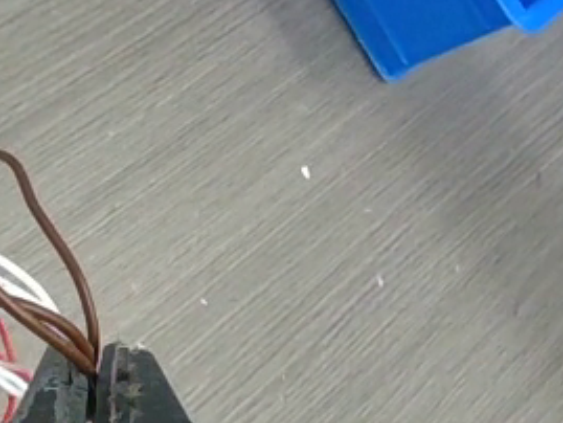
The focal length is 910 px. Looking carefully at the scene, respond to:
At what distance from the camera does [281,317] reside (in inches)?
15.57

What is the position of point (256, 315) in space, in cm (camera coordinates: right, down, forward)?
(-1.2, 4.4, 38.9)

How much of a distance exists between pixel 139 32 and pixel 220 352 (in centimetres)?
13.8

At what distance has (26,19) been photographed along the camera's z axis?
0.349m

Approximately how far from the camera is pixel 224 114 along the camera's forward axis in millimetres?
397

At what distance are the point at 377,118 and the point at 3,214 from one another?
19.5cm

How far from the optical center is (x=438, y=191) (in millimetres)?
463

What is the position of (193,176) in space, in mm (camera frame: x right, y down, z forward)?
(-38, -14, 382)

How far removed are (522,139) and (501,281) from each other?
0.079 meters

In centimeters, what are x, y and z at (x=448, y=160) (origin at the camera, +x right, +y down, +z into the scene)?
(8.0, -2.5, 47.0)

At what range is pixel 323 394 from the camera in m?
0.402

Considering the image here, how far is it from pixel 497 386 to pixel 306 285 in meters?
0.121

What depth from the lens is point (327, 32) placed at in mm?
438

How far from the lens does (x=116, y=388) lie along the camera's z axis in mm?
115

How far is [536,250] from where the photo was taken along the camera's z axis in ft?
1.628

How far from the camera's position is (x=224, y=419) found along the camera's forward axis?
0.371 metres

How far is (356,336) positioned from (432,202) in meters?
0.083
